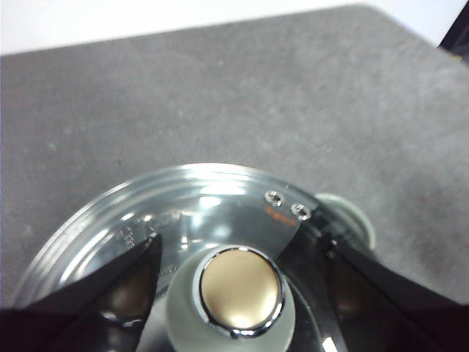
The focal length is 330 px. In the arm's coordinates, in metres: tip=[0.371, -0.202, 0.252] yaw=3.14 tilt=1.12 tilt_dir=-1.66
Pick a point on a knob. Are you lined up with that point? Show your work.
Knob: pixel (239, 289)
Going straight down, the gripper lands at: (227, 287)
Gap right in the image ≈ 0.005 m
Gap up in the image ≈ -0.001 m
Image right, in the arm's axes = (cos(yaw), sin(yaw)) = (cos(3.14), sin(3.14)) = (-1.000, 0.002)
Image up, in the arm's axes = (-sin(yaw), cos(yaw)) = (-0.002, -1.000)
Move = gap right × image right + gap up × image up = 0.005 × (-1.000, 0.002) + (-0.001) × (-0.002, -1.000) = (-0.005, 0.001) m
Target = tip + move = (0.371, -0.202) + (-0.005, 0.001) = (0.366, -0.201) m
Distance to move = √((-0.005)² + 0.001²) = 0.005 m
Lined up (within 0.02 m)? 0.005 < 0.02, so yes
